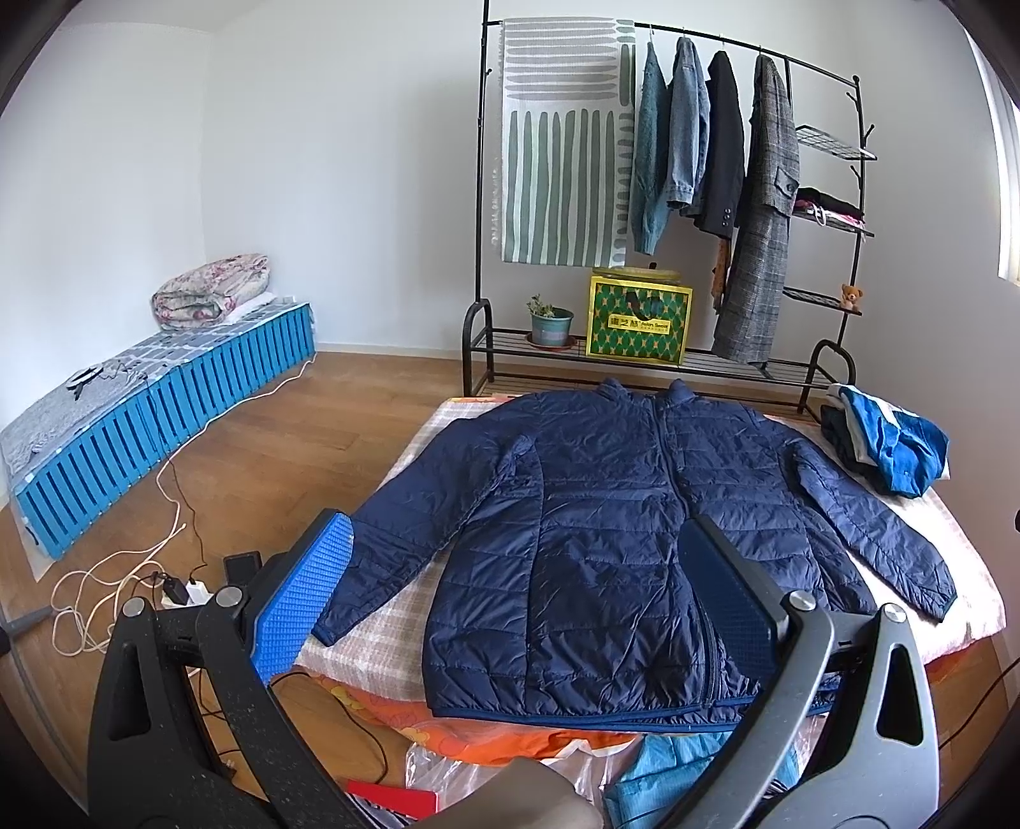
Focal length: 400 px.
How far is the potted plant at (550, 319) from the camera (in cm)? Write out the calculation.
Real size ≈ 15.2 cm
Edge pixels: (550, 304), (550, 347)
Apparent size = 347 − 304 = 43 px
Depth = focal length × real size / apparent size = 400 × 15.2 / 43 = 141.4 cm
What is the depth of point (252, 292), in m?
1.787
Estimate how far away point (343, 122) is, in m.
1.457
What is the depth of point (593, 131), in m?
1.035
